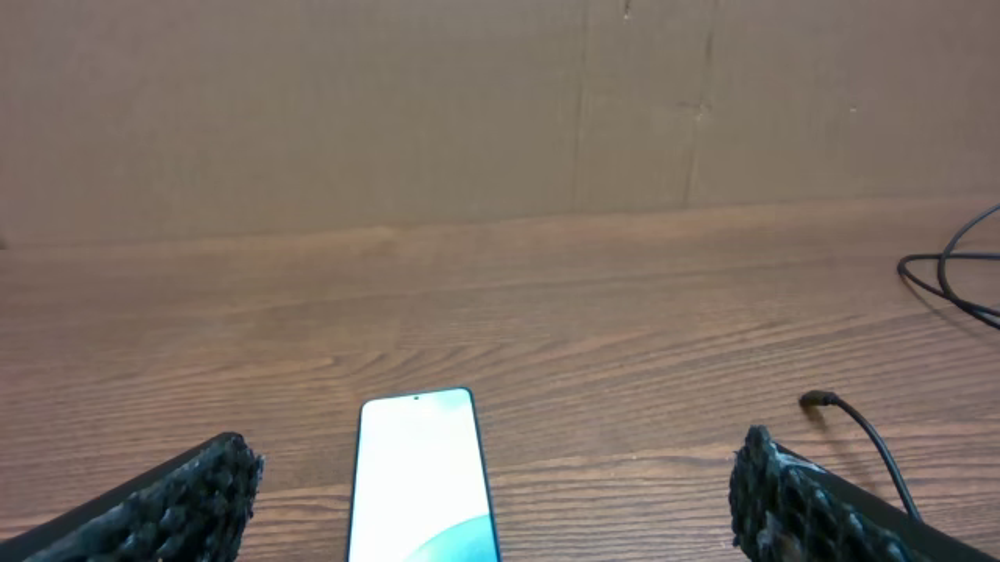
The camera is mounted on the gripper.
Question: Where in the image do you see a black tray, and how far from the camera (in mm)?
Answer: not visible

Question: To aim at the phone at 421,480, where should the TCP go, across and up or down?
Answer: left: 45 millimeters / down: 157 millimeters

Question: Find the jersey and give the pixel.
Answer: jersey not found

